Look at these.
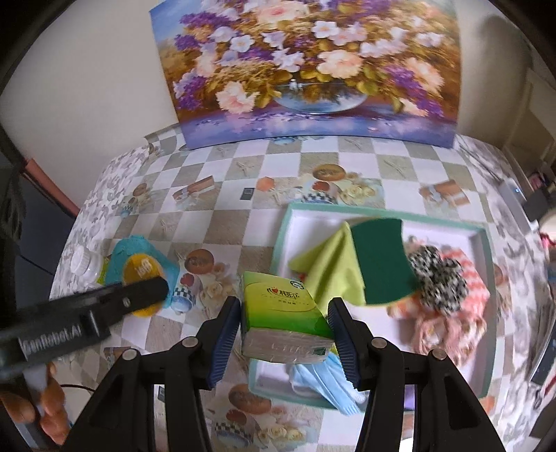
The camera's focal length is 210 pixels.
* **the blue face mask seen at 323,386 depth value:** 16.6 cm.
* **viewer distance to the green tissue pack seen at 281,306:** 11.1 cm.
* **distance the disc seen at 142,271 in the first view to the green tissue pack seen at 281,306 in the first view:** 11.0 cm.
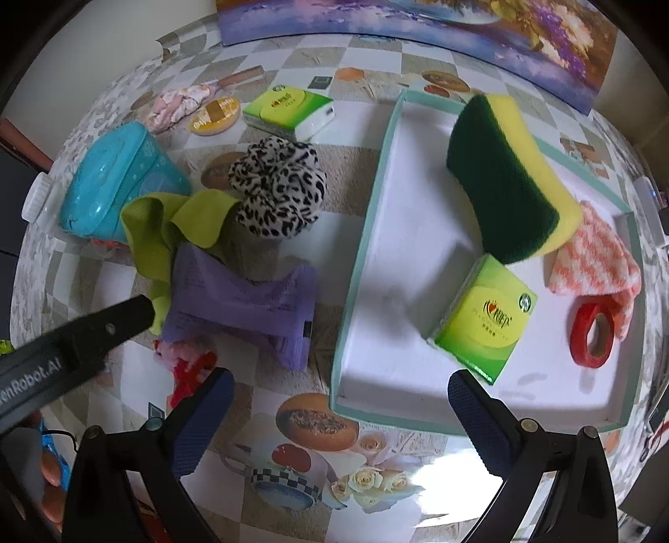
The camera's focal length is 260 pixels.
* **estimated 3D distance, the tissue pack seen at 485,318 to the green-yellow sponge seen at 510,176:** 7.9 cm.
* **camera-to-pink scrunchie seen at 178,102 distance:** 17.6 cm.
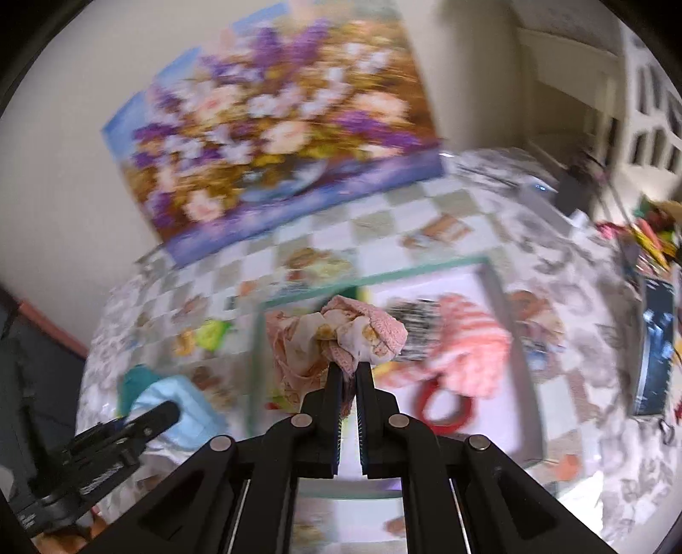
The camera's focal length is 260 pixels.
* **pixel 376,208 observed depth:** 40.5 cm.
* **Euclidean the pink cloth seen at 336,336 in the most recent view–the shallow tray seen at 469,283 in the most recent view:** 23.8 cm.
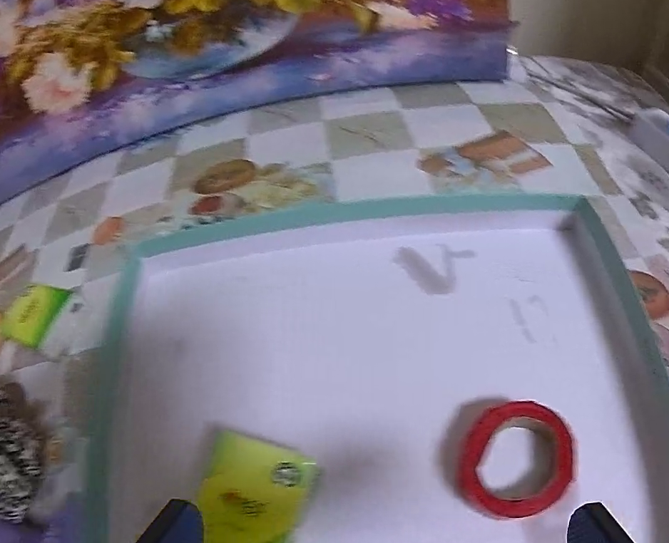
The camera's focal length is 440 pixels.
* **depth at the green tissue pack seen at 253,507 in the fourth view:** 16.3 cm.
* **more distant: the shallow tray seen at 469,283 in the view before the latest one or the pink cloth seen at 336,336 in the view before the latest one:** The shallow tray.
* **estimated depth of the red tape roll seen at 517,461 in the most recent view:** 18.2 cm.
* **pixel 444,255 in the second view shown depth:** 15.8 cm.
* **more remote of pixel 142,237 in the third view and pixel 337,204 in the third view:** Pixel 142,237 in the third view.
